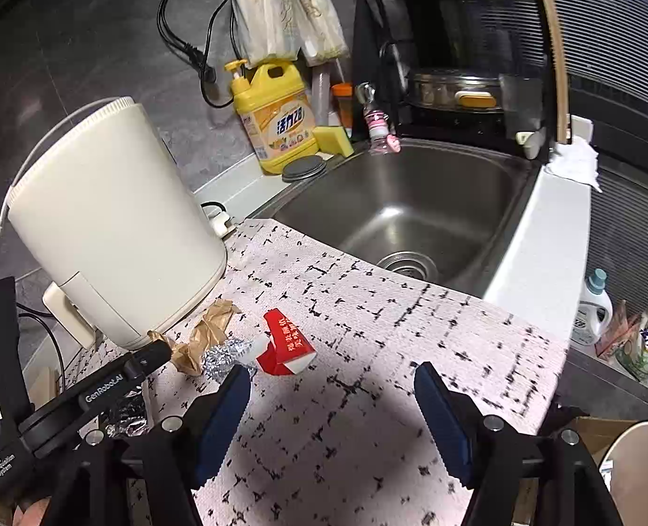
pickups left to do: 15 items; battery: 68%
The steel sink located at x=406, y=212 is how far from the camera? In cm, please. 57.6cm or so.
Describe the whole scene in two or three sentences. A kitchen counter covered with a white, black-flecked mat sits in front of a metal sink, with a cream kettle on the left and a yellow bottle behind. Some crumpled brown, silvery and red wrappers lie on the mat. Dark gripper jaws reach in from the bottom of the view.
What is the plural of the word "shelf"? Shelves
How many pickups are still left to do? There are 15 items left to pick up.
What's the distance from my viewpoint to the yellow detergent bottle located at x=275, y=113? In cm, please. I'd estimate 48.7cm.
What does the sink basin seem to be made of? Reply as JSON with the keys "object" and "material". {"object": "sink basin", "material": "metal, probably stainless steel"}
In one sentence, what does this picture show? It shows a gripper over a speckled kitchen counter with a kettle, a sink and a few scraps of wrapper.
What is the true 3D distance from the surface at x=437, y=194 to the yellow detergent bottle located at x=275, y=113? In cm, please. Close to 34.1cm.
